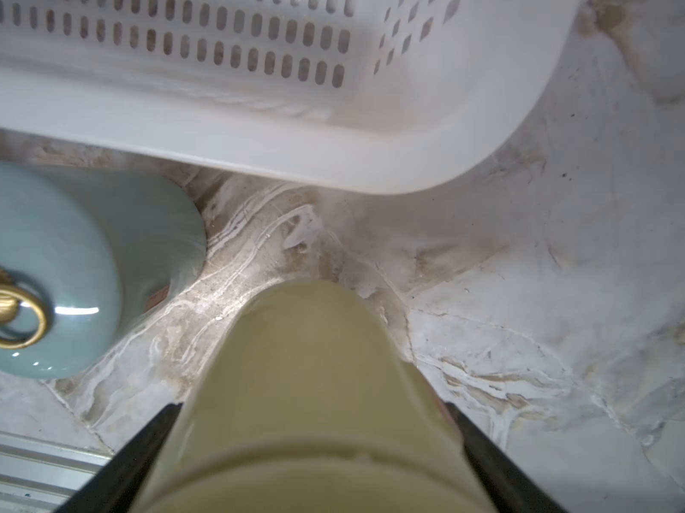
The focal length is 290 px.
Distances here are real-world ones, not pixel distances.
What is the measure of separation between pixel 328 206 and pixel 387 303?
0.230 feet

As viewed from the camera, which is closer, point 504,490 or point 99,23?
point 504,490

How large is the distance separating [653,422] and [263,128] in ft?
1.01

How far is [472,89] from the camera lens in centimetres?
7.2

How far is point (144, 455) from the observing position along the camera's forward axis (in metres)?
0.07

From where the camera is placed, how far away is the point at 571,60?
0.548 ft

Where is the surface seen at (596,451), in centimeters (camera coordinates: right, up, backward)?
(17.8, -12.9, -22.6)

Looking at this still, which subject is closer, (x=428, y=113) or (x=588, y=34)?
(x=428, y=113)

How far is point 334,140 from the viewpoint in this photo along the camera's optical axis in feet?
0.23

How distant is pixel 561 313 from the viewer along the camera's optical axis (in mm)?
200

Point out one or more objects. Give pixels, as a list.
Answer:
- pale yellow tea canister (308, 378)

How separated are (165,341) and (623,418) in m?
0.32

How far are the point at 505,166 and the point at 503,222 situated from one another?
0.03 meters

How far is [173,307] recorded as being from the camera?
18.5 cm

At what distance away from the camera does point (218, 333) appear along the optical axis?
19.1 cm

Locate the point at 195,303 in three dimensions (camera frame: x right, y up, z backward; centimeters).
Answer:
(-10.0, -3.0, -18.5)

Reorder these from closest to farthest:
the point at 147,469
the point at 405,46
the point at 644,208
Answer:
the point at 147,469
the point at 405,46
the point at 644,208

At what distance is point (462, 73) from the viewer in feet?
0.25
